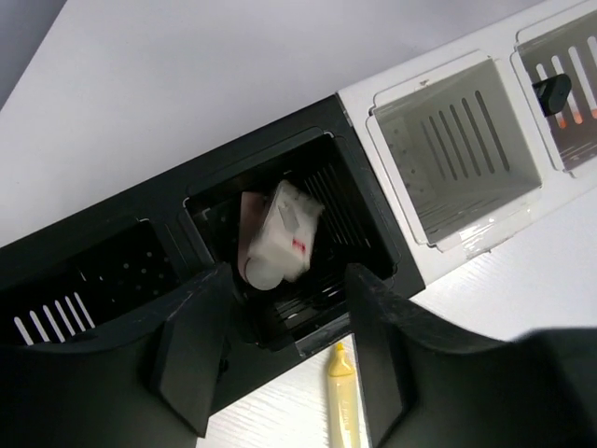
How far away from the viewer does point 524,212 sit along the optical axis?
0.633ft

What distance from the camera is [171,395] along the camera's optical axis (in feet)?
0.285

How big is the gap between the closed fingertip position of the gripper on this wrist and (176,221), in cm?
5.2

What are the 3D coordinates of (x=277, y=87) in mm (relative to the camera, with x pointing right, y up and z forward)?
(-19, 116, 297)

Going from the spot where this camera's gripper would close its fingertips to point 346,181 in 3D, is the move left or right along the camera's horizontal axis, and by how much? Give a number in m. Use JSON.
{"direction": "right", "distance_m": 0.029}

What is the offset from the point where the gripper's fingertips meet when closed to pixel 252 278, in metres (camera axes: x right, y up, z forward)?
(-0.024, -0.014, 0.074)

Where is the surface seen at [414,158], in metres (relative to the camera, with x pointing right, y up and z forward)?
(0.091, 0.057, 0.293)

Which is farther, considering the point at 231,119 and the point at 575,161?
the point at 231,119

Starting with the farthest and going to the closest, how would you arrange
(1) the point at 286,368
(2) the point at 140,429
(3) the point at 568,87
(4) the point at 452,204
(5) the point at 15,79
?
(5) the point at 15,79
(4) the point at 452,204
(3) the point at 568,87
(1) the point at 286,368
(2) the point at 140,429

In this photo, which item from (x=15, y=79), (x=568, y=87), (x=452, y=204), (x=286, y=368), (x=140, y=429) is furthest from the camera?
(x=15, y=79)

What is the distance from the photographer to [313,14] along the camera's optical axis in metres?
0.304

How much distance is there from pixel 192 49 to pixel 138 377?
28.0cm

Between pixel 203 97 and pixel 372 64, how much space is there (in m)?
0.146

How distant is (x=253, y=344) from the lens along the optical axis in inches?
6.44

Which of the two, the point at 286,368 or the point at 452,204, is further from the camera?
the point at 452,204

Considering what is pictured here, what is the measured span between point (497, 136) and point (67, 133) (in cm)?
29.4

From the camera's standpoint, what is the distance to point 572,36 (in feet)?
0.757

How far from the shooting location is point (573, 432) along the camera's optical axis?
3.1 centimetres

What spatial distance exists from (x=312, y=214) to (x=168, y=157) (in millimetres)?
129

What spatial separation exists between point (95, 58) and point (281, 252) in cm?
21.1

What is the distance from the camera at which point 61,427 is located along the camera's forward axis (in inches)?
2.11

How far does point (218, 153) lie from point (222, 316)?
71 millimetres

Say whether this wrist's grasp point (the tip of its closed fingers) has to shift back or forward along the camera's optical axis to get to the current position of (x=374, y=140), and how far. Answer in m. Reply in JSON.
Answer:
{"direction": "forward", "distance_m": 0.026}

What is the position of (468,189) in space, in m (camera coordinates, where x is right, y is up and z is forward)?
(0.116, 0.028, 0.252)

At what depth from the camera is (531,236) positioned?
34.2 cm

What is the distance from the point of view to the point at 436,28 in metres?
0.325

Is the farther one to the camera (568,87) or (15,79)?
(15,79)
